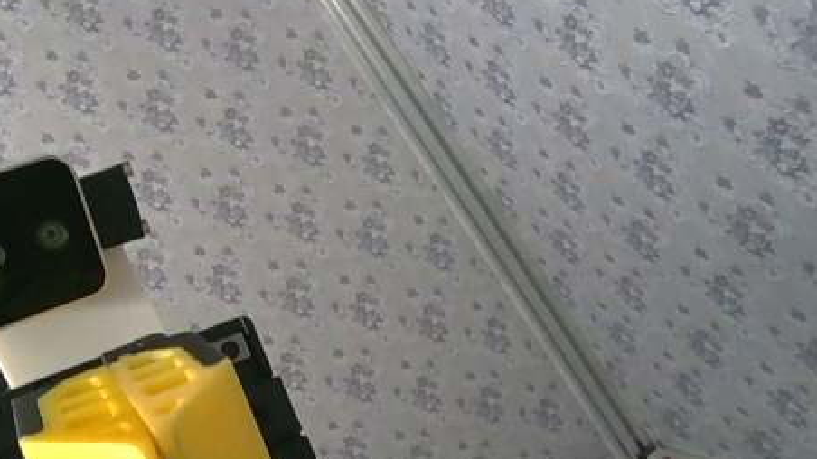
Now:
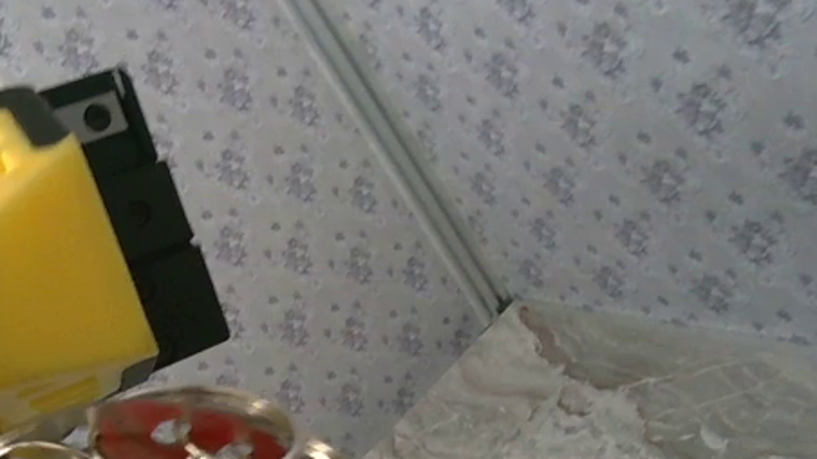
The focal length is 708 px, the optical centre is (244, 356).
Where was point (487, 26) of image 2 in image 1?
[625, 195]
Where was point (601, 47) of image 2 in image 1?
[746, 228]
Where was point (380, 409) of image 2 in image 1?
out of view
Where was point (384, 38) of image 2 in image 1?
[520, 194]
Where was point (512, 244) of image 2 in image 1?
[654, 394]
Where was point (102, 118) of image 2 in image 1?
moved
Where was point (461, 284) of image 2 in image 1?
[598, 427]
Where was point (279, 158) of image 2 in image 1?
[412, 300]
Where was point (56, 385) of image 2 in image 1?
moved
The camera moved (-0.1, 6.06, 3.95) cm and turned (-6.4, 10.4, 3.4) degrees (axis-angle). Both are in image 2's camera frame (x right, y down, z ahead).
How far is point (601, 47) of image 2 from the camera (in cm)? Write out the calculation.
Match in image 1: (746, 228)
Lens distortion: small
With the camera's turn undone = (746, 228) rotated by (6.4, -10.4, -3.4) degrees = (574, 138)
Parallax in y = 138 − 47 = 91 px
Pixels from centre = 138 − 356 = -218 px
Depth = (focal length × move down − pixels from centre × move ahead) ÷ parallax = (708 × 6.06 − (-218) × 3.95) ÷ 91 = (4290.48 − (-861.1)) ÷ 91 = 5151.58 ÷ 91 = 56.6 cm
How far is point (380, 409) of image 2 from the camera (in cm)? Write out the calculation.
Match in image 1: out of view, so can't triangulate
Depth by eye ≈ 94.1 cm
